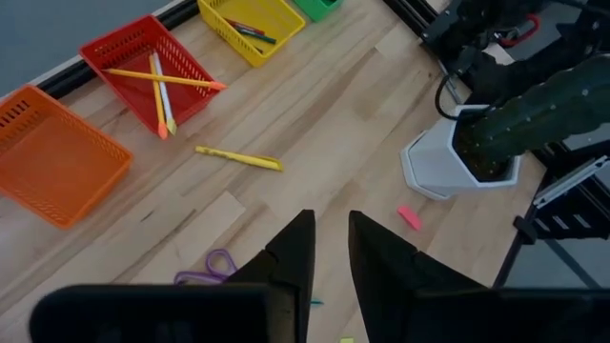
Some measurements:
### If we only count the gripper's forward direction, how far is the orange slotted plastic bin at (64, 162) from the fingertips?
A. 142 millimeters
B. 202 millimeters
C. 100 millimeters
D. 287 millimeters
D

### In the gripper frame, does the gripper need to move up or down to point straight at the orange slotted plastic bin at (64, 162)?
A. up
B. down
B

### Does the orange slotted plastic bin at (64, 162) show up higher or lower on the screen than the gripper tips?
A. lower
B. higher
B

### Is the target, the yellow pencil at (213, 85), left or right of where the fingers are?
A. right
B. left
B

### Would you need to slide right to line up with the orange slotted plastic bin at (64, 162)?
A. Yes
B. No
B

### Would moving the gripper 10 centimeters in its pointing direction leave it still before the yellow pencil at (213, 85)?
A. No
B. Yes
B

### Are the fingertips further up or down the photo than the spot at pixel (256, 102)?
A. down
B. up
A

